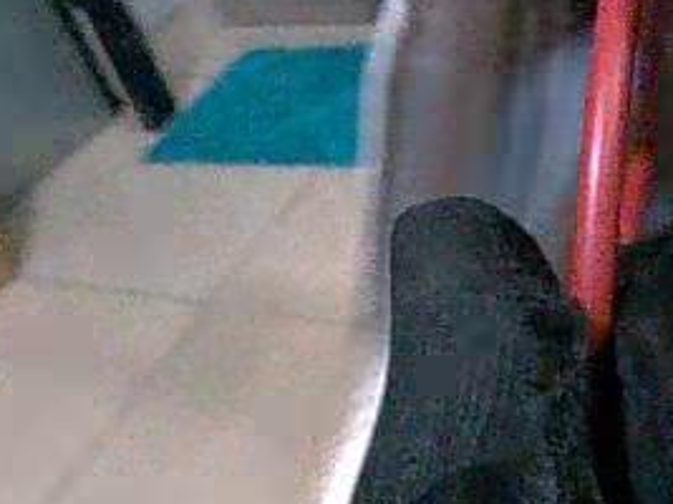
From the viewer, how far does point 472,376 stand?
0.218 ft

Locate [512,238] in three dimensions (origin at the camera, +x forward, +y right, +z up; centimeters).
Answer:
(8.5, 1.5, 0.1)

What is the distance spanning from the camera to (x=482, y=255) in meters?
0.080

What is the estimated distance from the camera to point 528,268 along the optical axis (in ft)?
0.262

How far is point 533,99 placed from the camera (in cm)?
13.3

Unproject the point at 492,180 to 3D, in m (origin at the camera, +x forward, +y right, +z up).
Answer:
(0.141, 0.022, 0.010)

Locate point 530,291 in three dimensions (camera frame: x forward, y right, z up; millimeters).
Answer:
(75, 15, -3)

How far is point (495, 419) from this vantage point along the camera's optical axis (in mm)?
64

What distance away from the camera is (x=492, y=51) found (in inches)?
5.05

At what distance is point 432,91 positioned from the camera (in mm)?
133

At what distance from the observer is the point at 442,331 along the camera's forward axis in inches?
2.81

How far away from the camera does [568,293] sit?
3.15 inches
